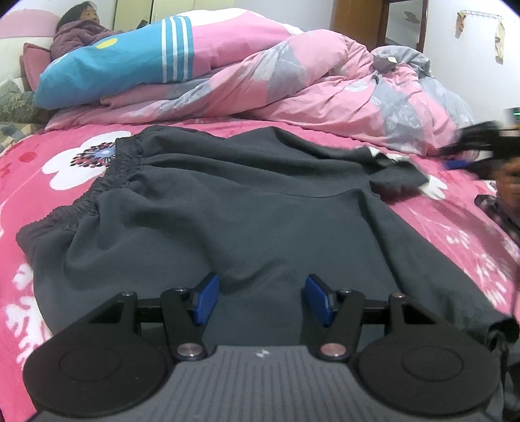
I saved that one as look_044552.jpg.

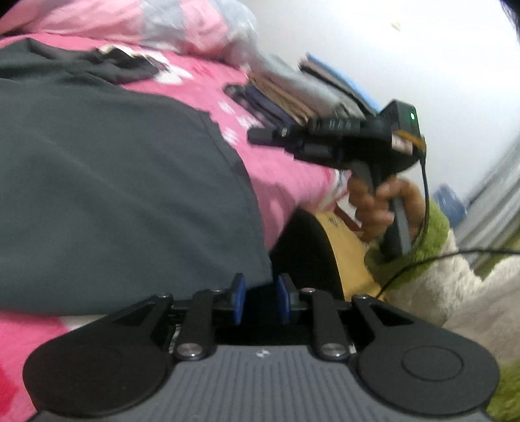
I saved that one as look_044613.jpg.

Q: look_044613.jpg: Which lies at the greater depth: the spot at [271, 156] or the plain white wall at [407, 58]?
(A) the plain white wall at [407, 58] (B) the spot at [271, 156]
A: A
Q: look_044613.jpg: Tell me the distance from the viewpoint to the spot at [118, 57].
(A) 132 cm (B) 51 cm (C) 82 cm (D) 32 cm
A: D
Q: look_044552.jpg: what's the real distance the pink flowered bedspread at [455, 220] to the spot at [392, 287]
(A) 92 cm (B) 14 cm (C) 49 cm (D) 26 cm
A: D
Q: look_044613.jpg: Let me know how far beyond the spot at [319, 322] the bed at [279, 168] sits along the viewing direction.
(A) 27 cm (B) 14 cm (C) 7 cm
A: A
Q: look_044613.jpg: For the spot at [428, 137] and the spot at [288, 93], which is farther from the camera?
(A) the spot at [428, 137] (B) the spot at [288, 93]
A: A
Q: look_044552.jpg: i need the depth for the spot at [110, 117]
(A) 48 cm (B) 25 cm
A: A
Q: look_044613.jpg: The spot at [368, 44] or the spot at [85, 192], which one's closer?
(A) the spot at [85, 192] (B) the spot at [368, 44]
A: A
